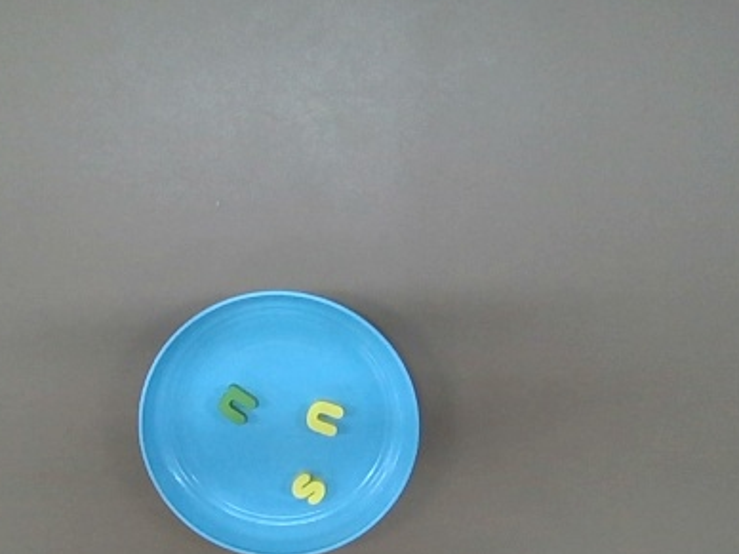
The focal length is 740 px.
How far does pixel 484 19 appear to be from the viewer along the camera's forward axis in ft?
1.681

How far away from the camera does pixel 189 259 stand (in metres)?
0.515

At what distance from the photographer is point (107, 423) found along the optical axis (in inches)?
20.61

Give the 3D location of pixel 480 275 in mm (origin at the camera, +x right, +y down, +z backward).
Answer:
(76, 0, -532)

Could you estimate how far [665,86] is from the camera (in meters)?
0.527

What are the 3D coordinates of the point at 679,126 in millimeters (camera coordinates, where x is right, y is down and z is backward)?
(205, -99, -531)

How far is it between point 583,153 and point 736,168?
104mm

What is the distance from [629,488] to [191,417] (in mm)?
328

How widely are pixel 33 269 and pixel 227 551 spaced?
256 mm

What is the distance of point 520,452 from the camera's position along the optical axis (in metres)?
0.550

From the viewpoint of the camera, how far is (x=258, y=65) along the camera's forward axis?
50.4cm

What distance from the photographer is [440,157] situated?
0.521m

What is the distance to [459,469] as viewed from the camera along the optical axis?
1.798ft

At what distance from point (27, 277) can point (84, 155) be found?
9.7cm

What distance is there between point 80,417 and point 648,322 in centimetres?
41.6

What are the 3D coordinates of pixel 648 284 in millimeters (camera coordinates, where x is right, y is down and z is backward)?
(193, 7, -543)

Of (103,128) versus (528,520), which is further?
(528,520)

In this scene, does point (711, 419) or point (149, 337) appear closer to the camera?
point (149, 337)

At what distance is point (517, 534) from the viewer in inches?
21.95

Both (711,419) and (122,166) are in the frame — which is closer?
(122,166)

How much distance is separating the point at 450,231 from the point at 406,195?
0.130 ft
